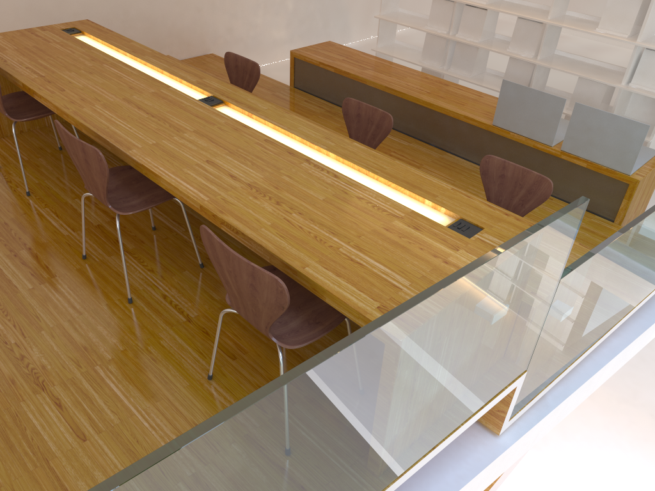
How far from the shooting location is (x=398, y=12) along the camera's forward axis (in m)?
5.92

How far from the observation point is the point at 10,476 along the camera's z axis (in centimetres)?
173

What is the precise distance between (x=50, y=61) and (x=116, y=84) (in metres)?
0.51

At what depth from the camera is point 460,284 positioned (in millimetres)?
1403

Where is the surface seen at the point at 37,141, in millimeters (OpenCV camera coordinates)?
(-1810, -648, 3539)

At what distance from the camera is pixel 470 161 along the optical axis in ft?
14.1

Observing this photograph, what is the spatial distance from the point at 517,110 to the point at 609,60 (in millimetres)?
4679

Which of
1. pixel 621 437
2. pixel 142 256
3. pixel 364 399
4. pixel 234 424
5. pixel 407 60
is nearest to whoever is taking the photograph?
pixel 234 424

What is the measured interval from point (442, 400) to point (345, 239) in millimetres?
573

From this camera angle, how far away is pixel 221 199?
1.94m

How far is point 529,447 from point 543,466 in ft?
8.83

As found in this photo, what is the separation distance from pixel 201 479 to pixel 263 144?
59.4 inches

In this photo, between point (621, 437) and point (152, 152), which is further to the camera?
point (621, 437)

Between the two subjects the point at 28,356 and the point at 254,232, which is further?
the point at 28,356

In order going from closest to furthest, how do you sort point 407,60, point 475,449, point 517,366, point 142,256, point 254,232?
point 254,232, point 517,366, point 475,449, point 142,256, point 407,60

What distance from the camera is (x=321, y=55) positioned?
513 cm

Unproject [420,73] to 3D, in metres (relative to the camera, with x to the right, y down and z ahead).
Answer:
(0.80, -1.47, 4.87)

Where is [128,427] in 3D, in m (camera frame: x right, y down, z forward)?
(-0.66, 0.61, 1.89)

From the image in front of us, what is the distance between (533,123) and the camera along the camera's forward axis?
3.82 metres

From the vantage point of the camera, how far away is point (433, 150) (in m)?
4.43

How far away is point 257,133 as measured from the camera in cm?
238

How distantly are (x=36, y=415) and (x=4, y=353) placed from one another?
1.16ft
